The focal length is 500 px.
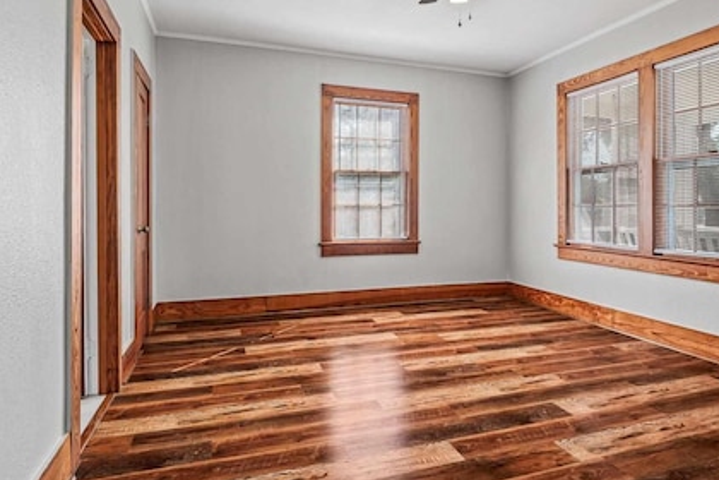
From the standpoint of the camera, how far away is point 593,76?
4345 millimetres

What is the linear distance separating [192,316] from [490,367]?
9.16 feet

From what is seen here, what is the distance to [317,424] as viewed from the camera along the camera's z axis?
2.53 metres

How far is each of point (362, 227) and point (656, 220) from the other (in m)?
2.75

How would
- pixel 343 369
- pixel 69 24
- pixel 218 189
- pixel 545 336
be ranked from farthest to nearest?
pixel 218 189, pixel 545 336, pixel 343 369, pixel 69 24

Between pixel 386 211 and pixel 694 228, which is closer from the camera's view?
pixel 694 228

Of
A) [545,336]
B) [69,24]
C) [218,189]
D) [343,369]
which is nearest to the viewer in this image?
[69,24]

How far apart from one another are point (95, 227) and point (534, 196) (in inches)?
165

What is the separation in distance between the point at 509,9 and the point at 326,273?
2978mm

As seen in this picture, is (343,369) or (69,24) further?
(343,369)

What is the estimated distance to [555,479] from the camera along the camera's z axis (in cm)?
201

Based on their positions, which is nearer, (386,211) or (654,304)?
(654,304)

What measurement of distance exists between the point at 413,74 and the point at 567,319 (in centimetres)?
297

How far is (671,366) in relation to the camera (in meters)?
3.31

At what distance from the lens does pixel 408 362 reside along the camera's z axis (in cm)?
343

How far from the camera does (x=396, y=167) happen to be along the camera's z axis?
17.7 ft

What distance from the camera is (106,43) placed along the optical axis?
2748 millimetres

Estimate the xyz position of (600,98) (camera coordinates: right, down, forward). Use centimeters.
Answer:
(223, -131, 439)

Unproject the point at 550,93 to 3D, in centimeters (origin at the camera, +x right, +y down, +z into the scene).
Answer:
(199, -152, 495)

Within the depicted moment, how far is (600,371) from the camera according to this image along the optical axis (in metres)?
3.22

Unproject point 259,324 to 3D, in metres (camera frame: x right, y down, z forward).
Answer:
(-0.87, 0.73, 4.49)

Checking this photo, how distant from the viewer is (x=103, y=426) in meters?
2.55

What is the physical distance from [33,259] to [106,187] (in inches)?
47.5
